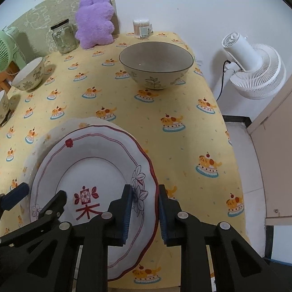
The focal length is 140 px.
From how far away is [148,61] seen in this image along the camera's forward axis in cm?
24.9

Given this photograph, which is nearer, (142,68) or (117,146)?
(117,146)

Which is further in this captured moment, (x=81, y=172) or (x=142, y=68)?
(x=142, y=68)

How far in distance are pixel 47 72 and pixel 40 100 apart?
0.495ft

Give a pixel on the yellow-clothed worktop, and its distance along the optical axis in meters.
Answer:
(178, 144), 0.207 meters

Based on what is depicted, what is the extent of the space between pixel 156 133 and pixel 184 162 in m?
0.06

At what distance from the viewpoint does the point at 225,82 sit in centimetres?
48.6

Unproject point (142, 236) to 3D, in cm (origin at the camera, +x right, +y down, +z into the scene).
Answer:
(-0.3, 7.2, 9.4)

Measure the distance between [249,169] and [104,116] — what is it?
1172 millimetres

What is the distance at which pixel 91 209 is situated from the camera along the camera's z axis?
0.12 m

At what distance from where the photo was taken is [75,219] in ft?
0.38

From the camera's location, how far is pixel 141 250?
0.09m

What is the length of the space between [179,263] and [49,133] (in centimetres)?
26.8

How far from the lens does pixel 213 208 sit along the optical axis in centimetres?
16.5

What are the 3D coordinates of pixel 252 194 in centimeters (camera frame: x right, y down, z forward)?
(86.2, 37.4, 81.7)

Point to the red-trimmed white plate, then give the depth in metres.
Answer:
(91, 171), 0.133 metres

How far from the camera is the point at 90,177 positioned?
5.18 inches

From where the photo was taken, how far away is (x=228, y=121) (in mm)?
1083

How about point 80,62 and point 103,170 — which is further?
point 80,62
